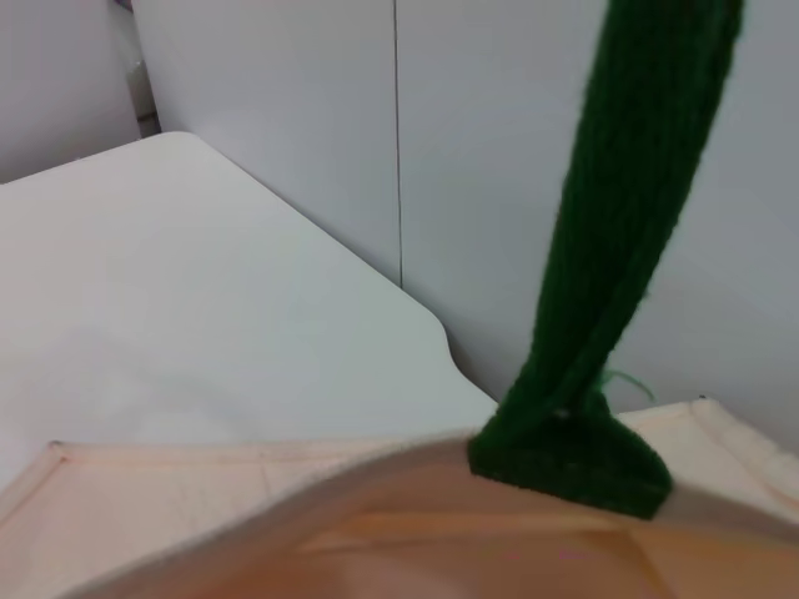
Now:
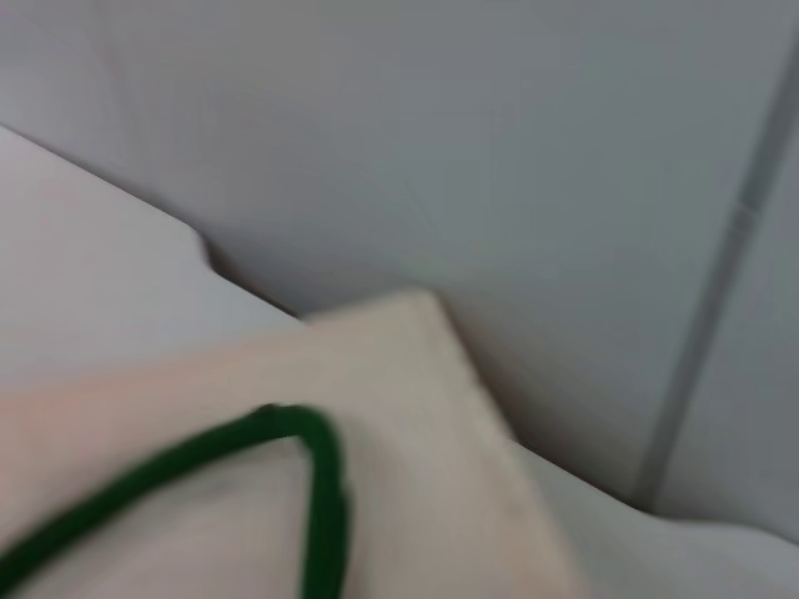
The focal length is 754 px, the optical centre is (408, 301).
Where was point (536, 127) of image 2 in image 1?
out of view
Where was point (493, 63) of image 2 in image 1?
out of view
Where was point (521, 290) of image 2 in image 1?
out of view
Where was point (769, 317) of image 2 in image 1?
out of view
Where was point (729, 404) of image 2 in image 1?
out of view
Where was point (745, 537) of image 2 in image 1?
out of view
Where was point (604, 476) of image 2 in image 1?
out of view
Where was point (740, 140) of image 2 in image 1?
out of view
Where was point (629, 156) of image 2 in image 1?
out of view
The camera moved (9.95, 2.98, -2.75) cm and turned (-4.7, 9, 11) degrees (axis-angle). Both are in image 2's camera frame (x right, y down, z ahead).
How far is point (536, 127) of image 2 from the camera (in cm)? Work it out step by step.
In image 1: out of view, so can't triangulate
Depth ≈ 30.2 cm
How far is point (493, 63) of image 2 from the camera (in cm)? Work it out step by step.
In image 1: out of view, so can't triangulate
Depth ≈ 29.7 cm
